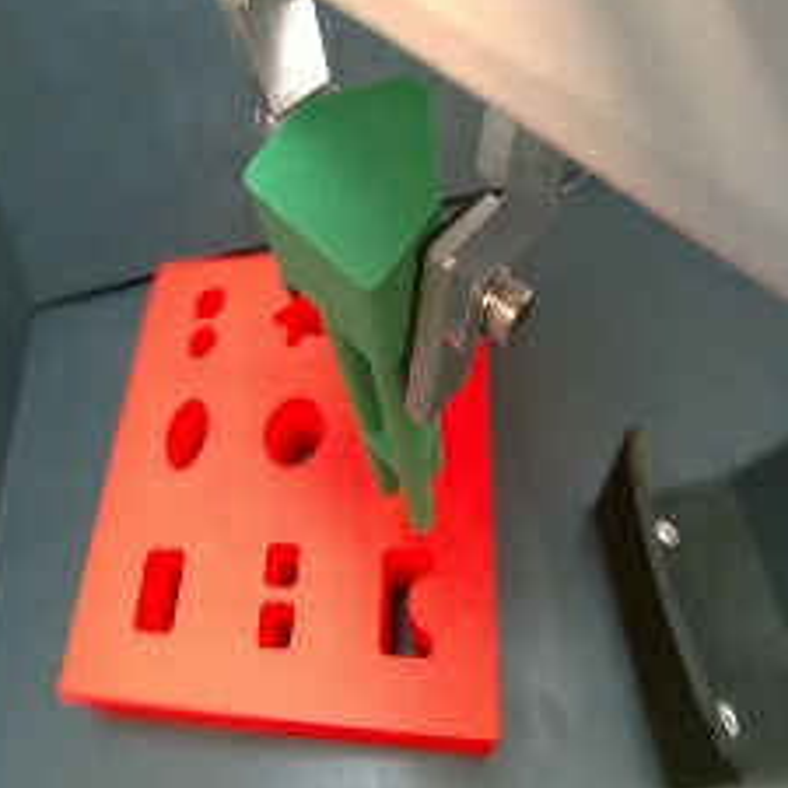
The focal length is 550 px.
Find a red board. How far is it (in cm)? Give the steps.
Position in the image: (246, 569)
Opposite edges: (111, 474), (493, 522)
Size in the image = √((493 - 111)² + (522 - 474)²) = 385 px
Physical size ≈ 22.8 cm
Distance = focal length · physical size / size in the image = 550 · 22.8 / 385 = 32.6 cm
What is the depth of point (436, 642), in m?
0.270
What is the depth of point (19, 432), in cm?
43.1
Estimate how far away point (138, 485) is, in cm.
33.3
